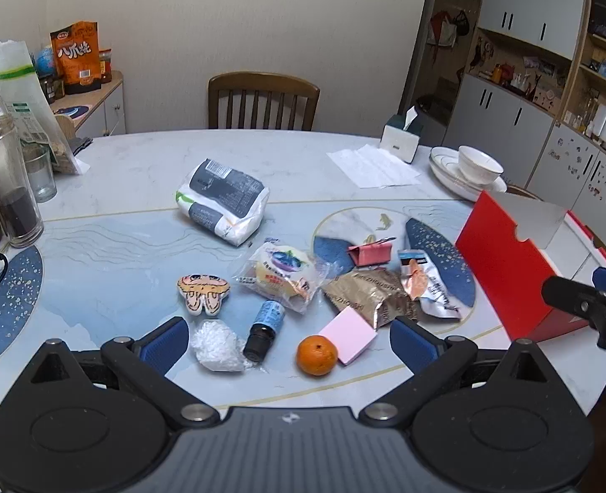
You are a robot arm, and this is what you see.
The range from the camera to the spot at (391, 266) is 16.1 inches.
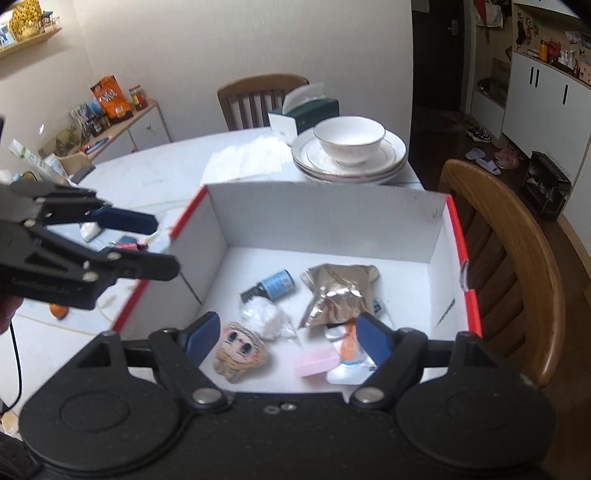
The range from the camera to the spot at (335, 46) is 37.8 inches.
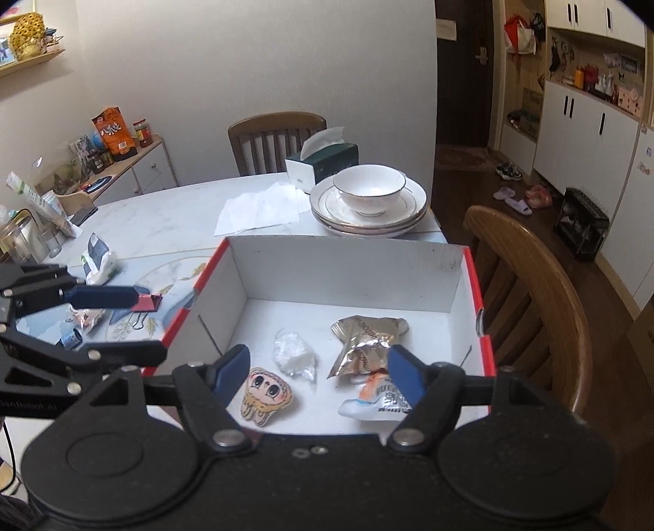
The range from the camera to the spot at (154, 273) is 19.5 inches.
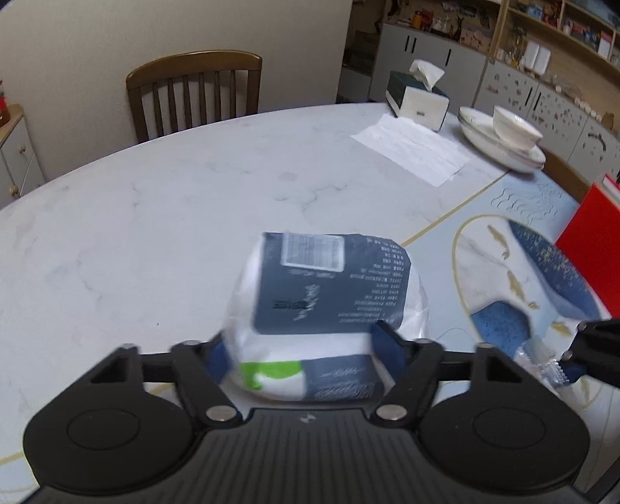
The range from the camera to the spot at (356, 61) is 91.1 inches.
